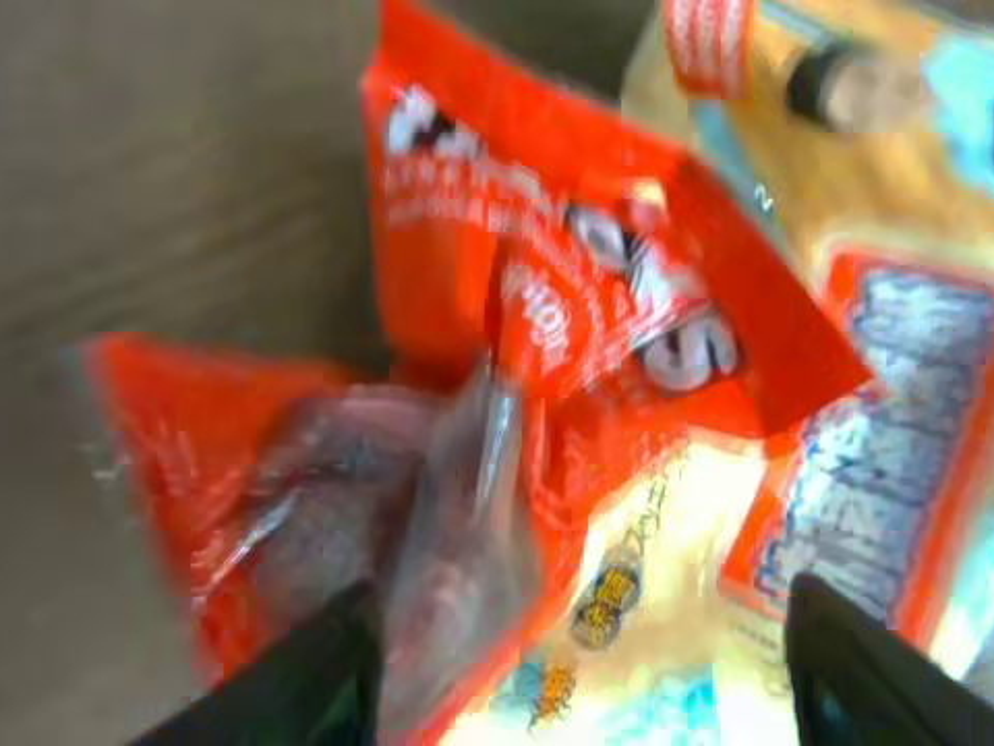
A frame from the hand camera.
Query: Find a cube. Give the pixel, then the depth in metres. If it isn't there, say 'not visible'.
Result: not visible
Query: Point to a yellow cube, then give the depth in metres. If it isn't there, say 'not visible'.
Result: not visible
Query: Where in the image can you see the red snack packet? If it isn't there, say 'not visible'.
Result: column 545, row 355
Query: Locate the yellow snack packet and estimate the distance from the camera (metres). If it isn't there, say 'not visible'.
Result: column 961, row 374, 0.138 metres
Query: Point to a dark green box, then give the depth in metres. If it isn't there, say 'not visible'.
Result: not visible
